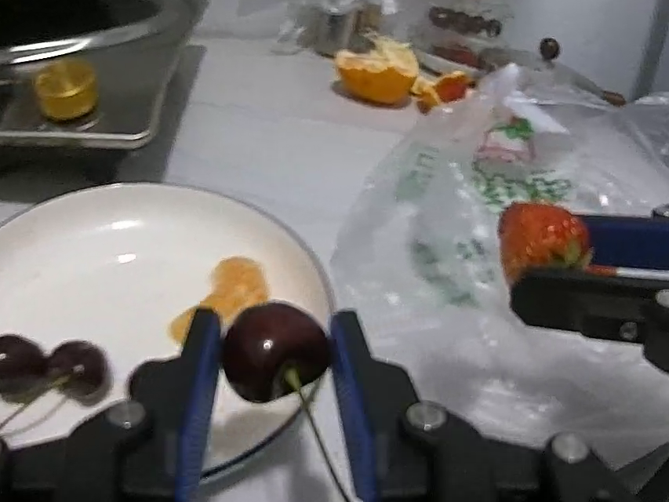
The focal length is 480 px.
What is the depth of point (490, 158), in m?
0.367
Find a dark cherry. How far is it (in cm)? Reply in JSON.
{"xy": [276, 352], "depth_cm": 10.8}
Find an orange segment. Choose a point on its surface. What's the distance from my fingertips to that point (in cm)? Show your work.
Where the fingertips would meet: at (271, 331), depth: about 13.1 cm
Orange segment: at (233, 288), depth: about 21.9 cm
Ahead = object depth - fingertip depth = 21.9 - 13.1 = 8.8 cm
Right of the fingertips: about -1.8 cm
Down from the fingertips: about 0.3 cm
Total distance = sqrt(ahead^2 + right^2 + down^2) = sqrt(8.8^2 + (-1.8)^2 + 0.3^2) = 9.0 cm
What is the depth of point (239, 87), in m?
0.528
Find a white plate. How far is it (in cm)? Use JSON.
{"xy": [88, 241], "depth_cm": 25.9}
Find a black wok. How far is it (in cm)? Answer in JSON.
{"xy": [40, 20], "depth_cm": 37.6}
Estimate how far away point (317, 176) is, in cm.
37.5
